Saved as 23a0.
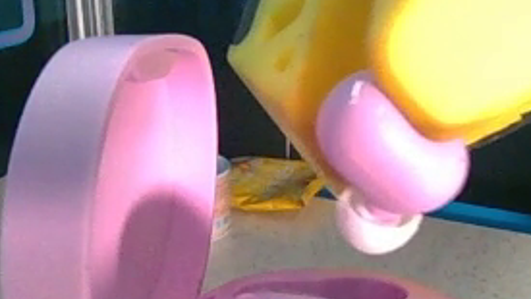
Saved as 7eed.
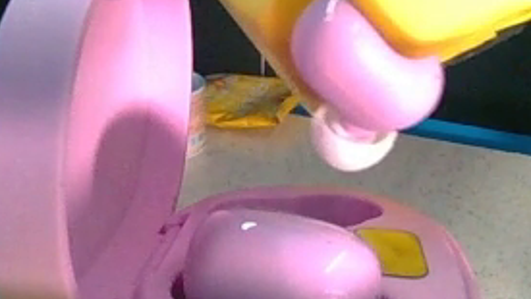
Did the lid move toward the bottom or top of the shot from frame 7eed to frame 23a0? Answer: bottom
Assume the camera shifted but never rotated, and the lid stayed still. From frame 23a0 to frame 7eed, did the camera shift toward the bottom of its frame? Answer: yes
